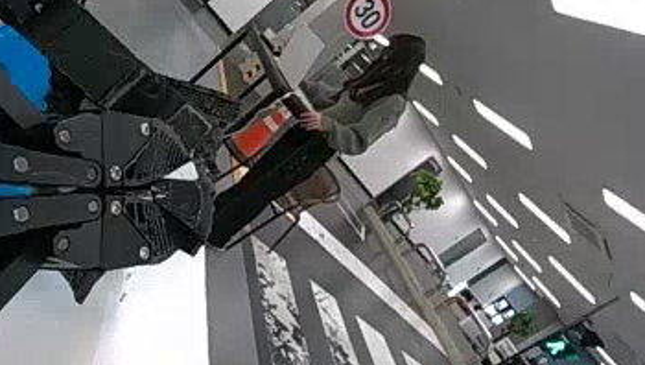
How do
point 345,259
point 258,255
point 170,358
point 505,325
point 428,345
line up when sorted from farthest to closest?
point 505,325 > point 428,345 > point 345,259 > point 258,255 > point 170,358

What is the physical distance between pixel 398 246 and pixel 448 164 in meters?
1.78

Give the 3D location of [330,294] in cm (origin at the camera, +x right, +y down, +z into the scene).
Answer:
(7.5, 101.8, 363.9)

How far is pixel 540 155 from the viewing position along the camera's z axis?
4.91m

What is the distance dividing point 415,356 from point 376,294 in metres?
0.86

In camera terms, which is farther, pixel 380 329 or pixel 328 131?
pixel 380 329

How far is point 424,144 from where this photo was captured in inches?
294.76

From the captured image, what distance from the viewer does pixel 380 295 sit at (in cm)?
520.9

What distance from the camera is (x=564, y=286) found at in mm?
6654

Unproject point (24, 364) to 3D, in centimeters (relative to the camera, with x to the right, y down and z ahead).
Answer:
(-25.6, 15.6, 33.6)

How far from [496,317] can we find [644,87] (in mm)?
5237

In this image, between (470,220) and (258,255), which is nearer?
(258,255)

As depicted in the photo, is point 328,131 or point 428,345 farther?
point 428,345

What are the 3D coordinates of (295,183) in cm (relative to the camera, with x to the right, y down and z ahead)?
(-14.2, 0.5, 212.0)

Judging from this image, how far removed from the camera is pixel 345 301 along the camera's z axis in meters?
3.83

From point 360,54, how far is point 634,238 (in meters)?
5.47

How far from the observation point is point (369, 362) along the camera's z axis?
130.87 inches

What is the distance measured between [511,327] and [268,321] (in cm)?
596.7

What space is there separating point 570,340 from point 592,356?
1115 millimetres

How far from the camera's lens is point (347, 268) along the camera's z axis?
15.566 feet

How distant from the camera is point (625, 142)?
3337mm

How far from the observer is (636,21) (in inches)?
88.16

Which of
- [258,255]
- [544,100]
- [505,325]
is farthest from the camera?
[505,325]
